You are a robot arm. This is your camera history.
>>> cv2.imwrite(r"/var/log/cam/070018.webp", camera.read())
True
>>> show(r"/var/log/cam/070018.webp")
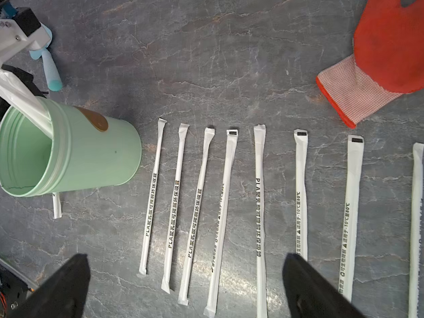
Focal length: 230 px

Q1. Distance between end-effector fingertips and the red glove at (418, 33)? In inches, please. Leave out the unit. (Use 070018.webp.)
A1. 12.4

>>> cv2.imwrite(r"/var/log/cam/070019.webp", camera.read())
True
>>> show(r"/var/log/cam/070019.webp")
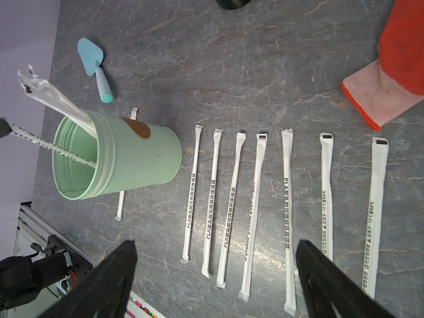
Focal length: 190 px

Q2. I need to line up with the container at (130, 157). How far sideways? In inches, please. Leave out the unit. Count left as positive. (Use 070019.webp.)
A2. 4.5

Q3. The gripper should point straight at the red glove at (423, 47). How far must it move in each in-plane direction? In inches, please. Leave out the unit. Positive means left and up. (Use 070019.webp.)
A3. -8.8, 3.4

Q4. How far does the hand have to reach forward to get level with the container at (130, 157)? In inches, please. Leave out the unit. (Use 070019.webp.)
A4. 6.1

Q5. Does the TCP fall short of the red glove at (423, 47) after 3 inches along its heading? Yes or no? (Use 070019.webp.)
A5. yes

